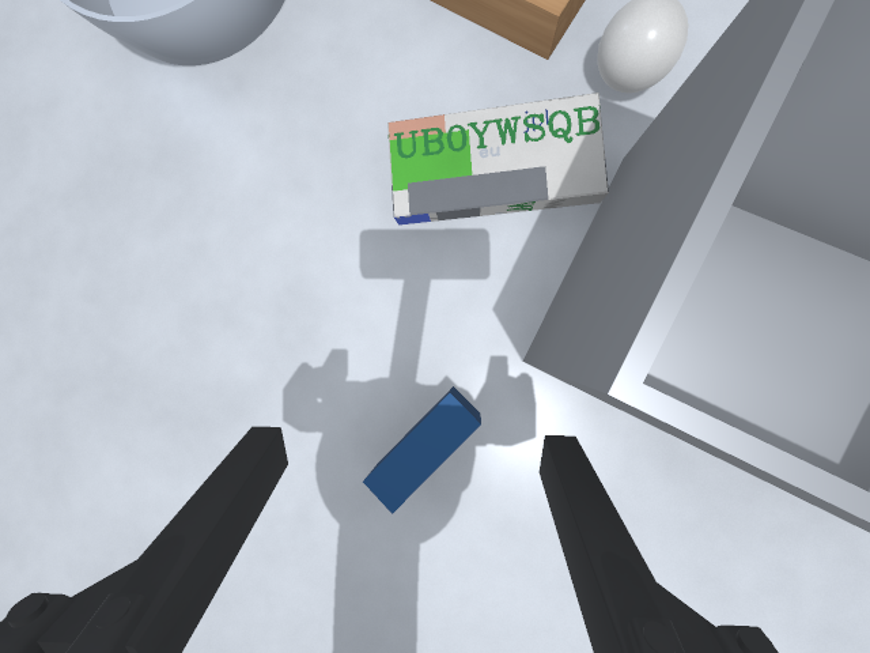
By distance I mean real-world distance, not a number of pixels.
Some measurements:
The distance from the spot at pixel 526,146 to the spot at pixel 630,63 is 5.8 centimetres.
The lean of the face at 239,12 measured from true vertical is 12 deg.
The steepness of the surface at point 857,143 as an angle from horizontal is 90 deg.
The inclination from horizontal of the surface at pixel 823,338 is 0 deg.
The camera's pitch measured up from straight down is 7 deg.
